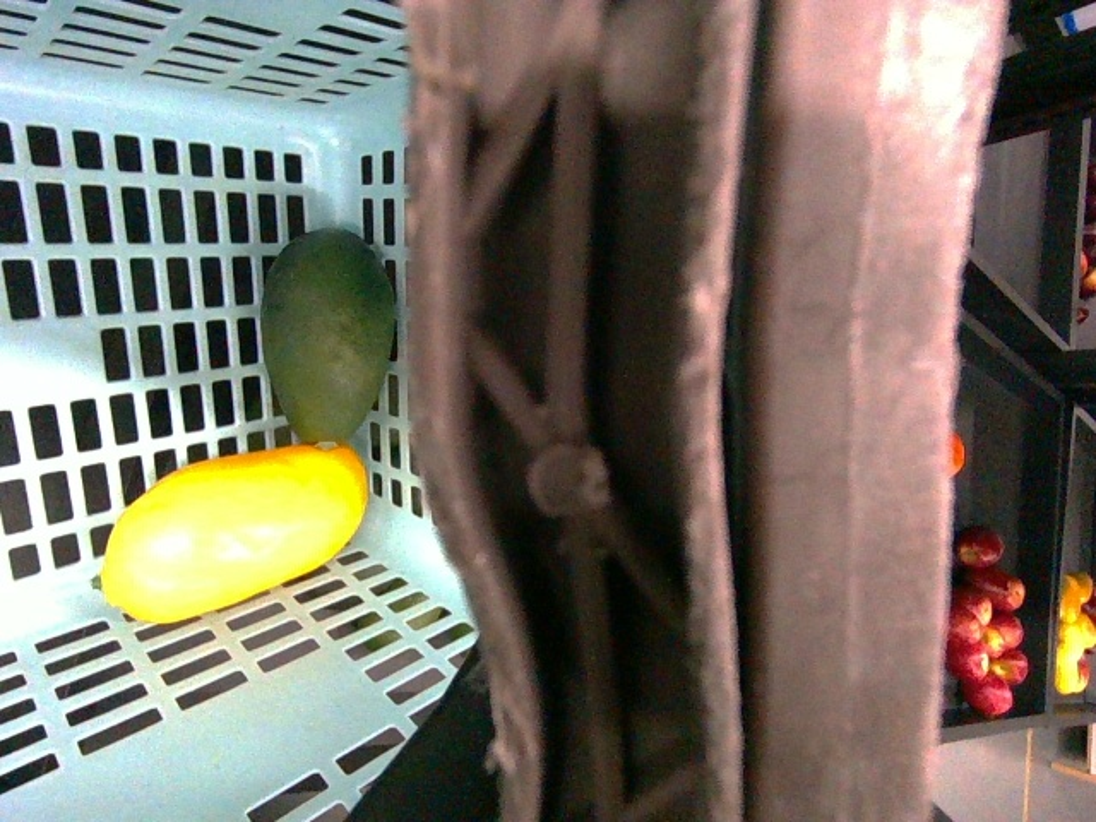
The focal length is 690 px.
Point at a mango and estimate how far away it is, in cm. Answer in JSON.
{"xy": [230, 530], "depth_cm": 26.4}
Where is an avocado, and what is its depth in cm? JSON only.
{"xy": [329, 331], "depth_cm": 26.5}
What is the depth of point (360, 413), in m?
0.285
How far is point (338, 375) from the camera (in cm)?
27.1
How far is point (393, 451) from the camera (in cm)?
31.1
